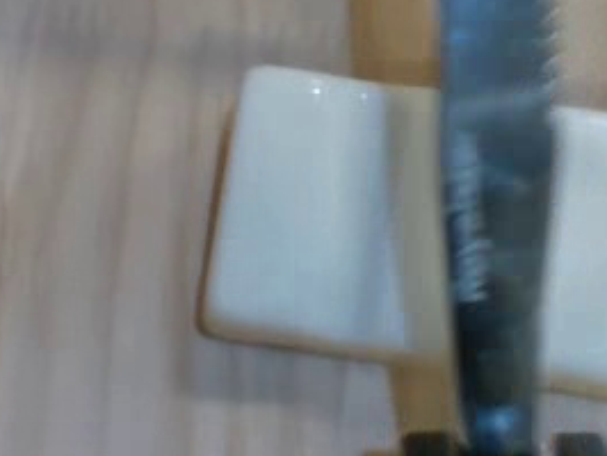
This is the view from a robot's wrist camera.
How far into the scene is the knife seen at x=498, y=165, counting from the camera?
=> The depth at the knife seen at x=498, y=165 is 17.0 cm.
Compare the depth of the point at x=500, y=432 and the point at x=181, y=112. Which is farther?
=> In terms of distance to the camera, between the point at x=500, y=432 and the point at x=181, y=112 the larger belongs to the point at x=181, y=112.
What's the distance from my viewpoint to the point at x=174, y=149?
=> Relative to the camera, the point at x=174, y=149 sits at a depth of 24.3 cm.
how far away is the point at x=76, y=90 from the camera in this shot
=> The point at x=76, y=90 lies at roughly 24.6 cm from the camera.
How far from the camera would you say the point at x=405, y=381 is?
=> The point at x=405, y=381 has a depth from the camera of 23.3 cm.
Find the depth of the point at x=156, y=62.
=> The distance from the camera to the point at x=156, y=62 comes out to 24.7 cm.
